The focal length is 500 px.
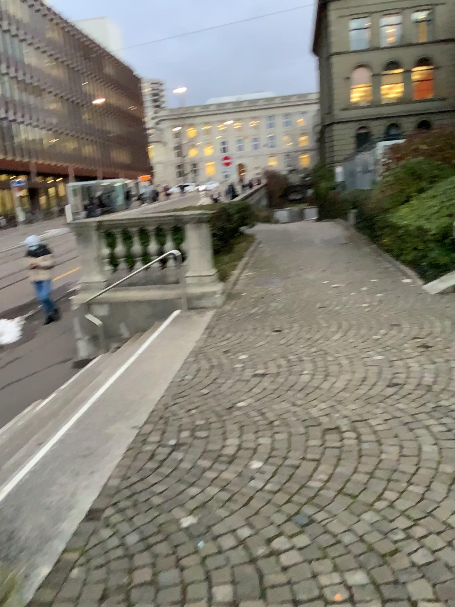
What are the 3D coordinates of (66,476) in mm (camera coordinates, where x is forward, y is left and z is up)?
(3064, 979, -1098)

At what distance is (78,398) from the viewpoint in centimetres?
440

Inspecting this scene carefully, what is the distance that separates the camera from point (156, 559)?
2277 millimetres

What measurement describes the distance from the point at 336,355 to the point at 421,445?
5.87 feet

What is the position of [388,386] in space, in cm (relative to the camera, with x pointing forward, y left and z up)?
(396, -128, -71)

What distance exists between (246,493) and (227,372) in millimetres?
1893

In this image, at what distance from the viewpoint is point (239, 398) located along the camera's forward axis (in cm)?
398

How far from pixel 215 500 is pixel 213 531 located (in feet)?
0.85

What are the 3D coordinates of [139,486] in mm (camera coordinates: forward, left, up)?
(2893, 500, -1092)

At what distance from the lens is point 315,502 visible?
2.55m

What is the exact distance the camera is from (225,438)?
335 cm

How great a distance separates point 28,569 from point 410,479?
75.6 inches

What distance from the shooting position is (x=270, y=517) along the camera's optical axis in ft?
8.16

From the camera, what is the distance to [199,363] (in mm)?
4855

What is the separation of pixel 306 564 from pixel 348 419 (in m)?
1.41

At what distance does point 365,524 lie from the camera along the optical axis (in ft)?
7.67

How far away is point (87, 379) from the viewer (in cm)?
488
